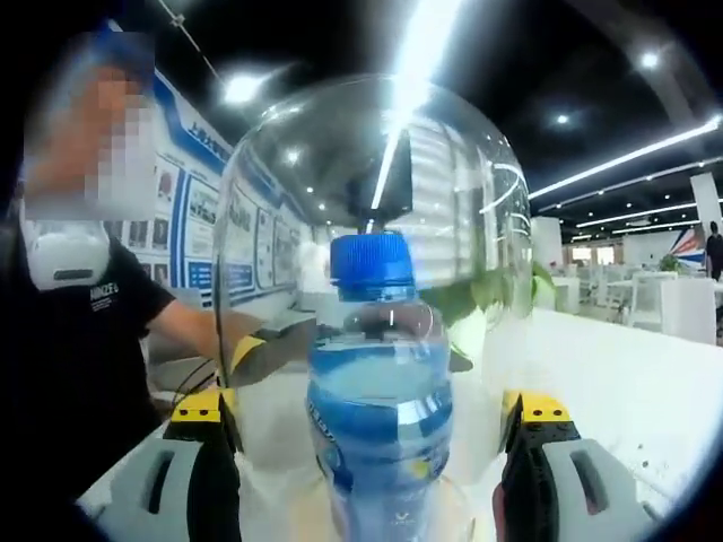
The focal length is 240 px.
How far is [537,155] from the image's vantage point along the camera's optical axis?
2460 millimetres

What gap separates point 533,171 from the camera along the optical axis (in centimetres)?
285.9

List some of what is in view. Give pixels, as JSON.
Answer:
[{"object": "green plant", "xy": [497, 299]}, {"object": "black shirt", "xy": [79, 373]}, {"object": "clear glass dome cover", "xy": [282, 169]}, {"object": "white table", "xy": [633, 395]}, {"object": "blue Mizone bottle", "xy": [379, 395]}]

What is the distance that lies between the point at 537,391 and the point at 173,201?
2.274 m

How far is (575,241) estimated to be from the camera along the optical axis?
3.946 m

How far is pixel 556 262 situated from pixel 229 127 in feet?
20.888

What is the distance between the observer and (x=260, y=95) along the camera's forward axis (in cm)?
180.3

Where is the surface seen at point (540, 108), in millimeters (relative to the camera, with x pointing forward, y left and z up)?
(1618, -1858, 1856)

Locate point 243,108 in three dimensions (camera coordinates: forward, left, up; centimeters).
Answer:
(192.6, 146.0, 192.8)

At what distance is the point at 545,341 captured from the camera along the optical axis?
0.534m

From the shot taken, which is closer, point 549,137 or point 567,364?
point 567,364

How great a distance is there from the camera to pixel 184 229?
5.000 feet

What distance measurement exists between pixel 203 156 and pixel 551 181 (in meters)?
4.840

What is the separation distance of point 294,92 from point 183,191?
1513mm

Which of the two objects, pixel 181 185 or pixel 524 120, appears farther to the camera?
pixel 524 120

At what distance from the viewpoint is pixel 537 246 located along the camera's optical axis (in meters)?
4.276

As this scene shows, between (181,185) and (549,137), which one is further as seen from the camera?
(549,137)

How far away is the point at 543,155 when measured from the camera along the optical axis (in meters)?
2.396
